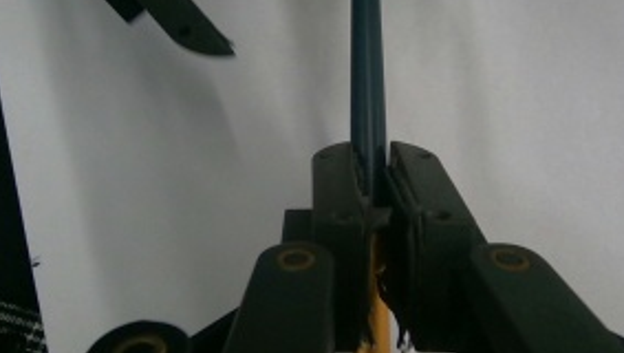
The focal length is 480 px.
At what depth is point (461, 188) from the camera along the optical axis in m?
0.156

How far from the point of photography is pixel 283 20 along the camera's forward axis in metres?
0.172

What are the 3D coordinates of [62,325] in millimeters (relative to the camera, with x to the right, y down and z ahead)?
(-86, 51, 168)

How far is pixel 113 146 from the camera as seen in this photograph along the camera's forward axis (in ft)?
0.571

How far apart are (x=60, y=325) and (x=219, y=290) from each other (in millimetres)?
57

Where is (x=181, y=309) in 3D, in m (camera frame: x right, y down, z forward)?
(-0.044, 0.045, 0.164)

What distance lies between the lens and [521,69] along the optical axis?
159mm

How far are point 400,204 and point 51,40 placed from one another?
0.161m

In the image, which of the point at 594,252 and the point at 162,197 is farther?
the point at 162,197

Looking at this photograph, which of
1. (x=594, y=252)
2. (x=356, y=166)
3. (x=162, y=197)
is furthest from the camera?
(x=162, y=197)

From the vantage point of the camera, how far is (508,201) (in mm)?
154

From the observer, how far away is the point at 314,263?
0.232 feet

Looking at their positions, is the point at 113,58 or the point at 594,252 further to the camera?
the point at 113,58

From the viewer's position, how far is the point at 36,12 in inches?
7.25

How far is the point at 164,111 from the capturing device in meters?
0.173

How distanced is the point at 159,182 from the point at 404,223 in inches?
4.49
